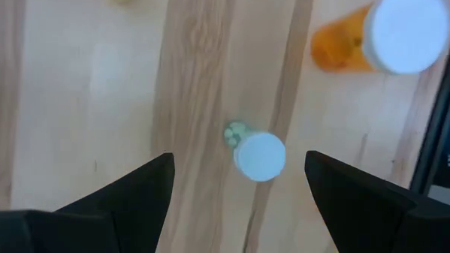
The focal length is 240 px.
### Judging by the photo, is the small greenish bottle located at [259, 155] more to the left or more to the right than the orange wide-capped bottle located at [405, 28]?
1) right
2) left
2)

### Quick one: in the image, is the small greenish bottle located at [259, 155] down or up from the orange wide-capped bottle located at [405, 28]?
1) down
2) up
1)

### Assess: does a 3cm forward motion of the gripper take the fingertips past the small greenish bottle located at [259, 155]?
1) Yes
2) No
1)

